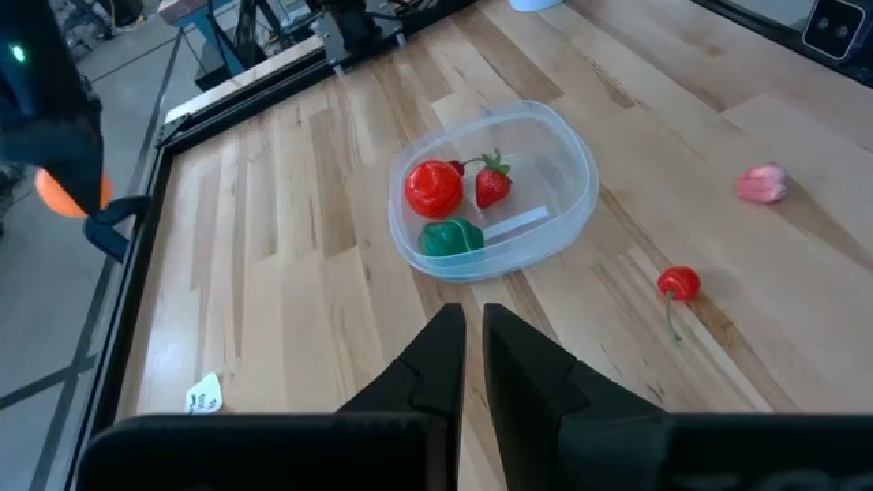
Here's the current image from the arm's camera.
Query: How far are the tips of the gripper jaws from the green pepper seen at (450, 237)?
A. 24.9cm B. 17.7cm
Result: A
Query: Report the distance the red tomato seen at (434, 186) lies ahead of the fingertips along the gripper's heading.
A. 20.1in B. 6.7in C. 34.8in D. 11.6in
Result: D
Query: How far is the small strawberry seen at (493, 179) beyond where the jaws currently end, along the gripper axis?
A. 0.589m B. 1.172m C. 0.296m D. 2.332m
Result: C
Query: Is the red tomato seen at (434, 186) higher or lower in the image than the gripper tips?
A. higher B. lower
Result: A
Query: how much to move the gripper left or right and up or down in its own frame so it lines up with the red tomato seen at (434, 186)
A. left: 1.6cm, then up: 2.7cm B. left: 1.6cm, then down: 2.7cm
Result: B
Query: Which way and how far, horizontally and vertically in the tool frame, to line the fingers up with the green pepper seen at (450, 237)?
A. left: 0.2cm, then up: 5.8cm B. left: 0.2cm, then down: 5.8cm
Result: B
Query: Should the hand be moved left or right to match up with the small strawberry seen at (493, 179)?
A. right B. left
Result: A
